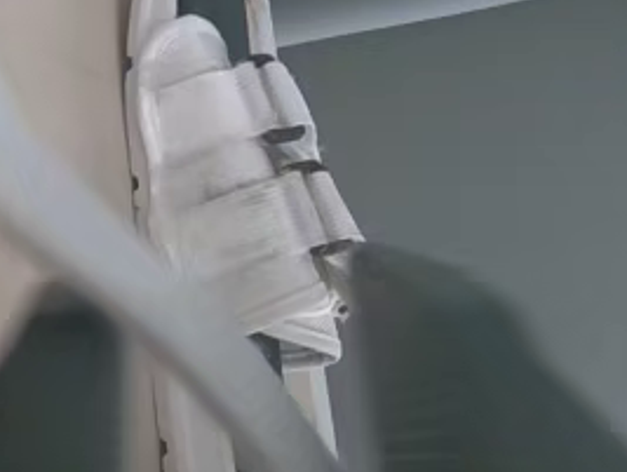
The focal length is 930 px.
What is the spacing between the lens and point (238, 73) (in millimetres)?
295

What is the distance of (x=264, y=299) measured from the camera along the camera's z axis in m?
0.276

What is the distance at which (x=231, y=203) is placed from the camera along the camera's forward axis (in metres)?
0.277

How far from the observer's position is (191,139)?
278 mm

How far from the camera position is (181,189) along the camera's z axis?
275 mm

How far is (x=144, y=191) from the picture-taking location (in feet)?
0.895

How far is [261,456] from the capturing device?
0.075m

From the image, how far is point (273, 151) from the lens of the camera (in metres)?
0.291
